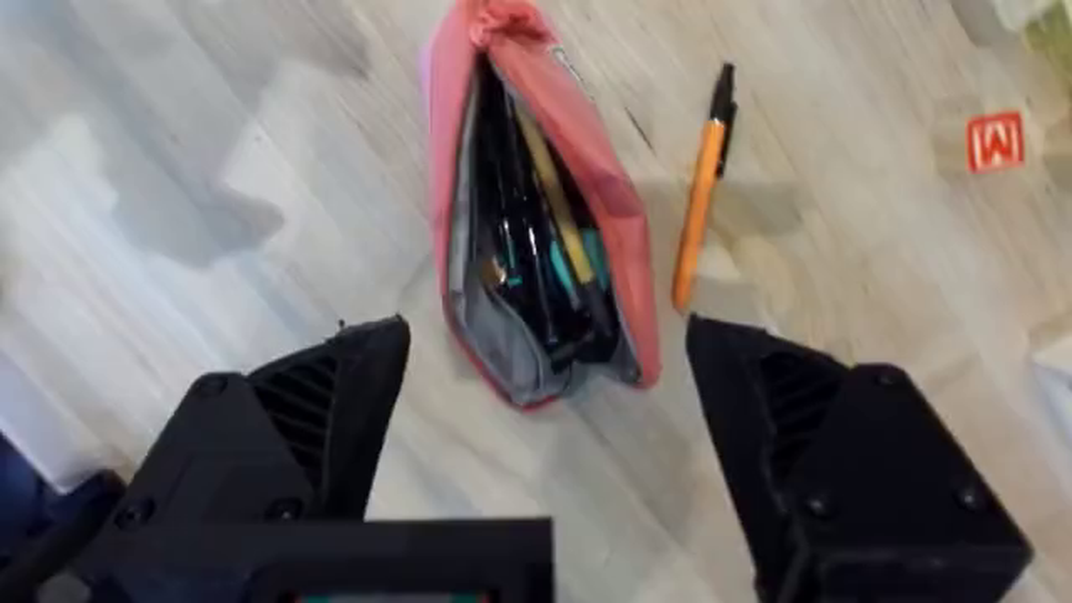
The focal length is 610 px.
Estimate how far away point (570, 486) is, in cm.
40.4
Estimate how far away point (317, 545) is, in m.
0.096
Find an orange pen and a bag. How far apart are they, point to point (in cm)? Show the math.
Orange pen: pixel (724, 108), depth ≈ 35.2 cm
Bag: pixel (538, 210), depth ≈ 34.3 cm
Offset across the image ≈ 12.2 cm
Depth offset = 35.2 - 34.3 = 0.9 cm
Straight-line distance = sqrt(offset across the image^2 + depth offset^2) = sqrt(12.2^2 + 0.9^2) = 12.2 cm
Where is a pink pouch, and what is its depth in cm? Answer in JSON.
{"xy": [496, 27], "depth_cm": 26.9}
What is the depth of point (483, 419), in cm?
39.7
